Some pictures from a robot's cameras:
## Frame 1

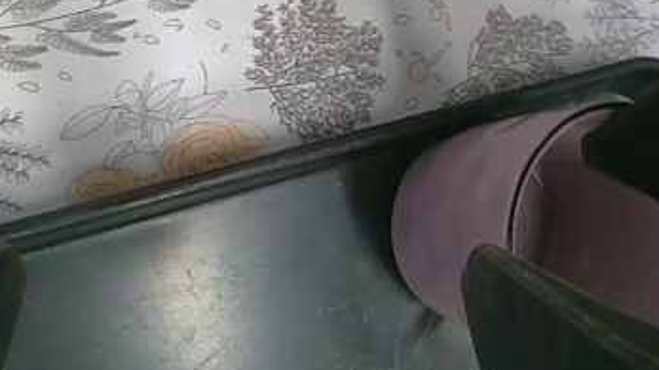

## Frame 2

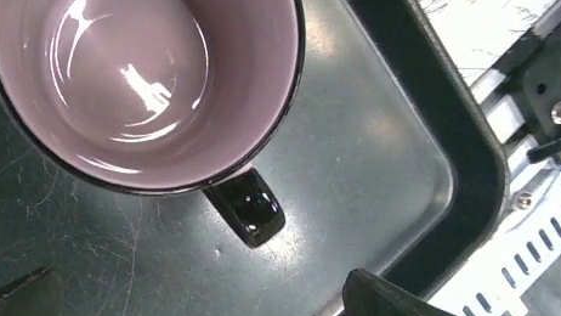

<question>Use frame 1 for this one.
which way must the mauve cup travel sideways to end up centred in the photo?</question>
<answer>Left.</answer>
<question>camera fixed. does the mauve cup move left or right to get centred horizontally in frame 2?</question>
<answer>Right.</answer>
